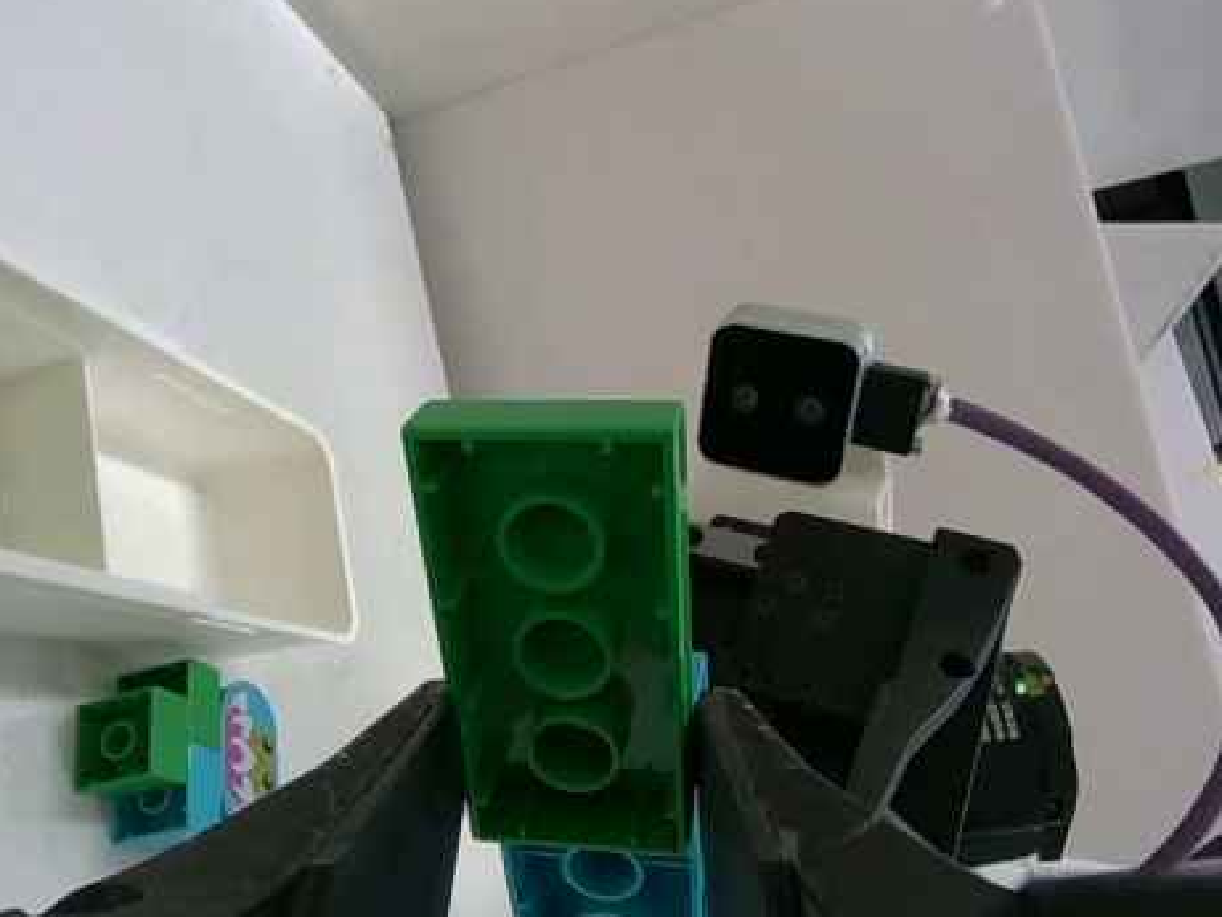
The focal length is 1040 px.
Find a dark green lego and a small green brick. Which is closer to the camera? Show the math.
Dark green lego: at (544, 499), depth ≈ 12.1 cm
Small green brick: at (133, 735), depth ≈ 34.9 cm
Comparison: 12.1 < 34.9
Closer to the camera: dark green lego
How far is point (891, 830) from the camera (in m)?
0.092
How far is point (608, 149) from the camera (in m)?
0.895
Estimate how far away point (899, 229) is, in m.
0.848
